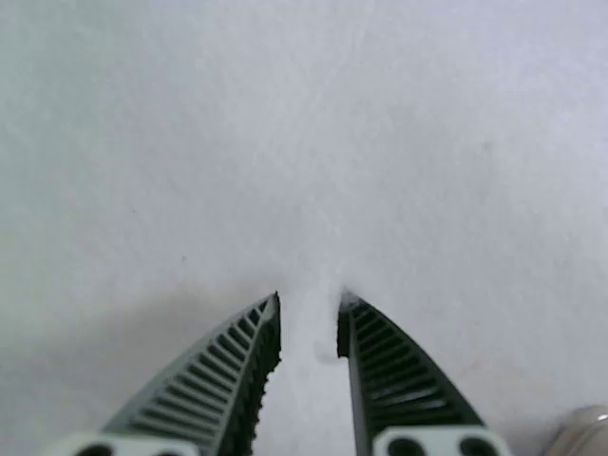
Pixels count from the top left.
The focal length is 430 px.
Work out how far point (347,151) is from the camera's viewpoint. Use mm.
146

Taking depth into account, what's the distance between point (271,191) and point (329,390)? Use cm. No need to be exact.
7

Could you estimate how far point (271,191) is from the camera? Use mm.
146

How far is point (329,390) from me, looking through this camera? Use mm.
154

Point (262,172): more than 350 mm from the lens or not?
No.

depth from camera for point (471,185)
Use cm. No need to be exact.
15

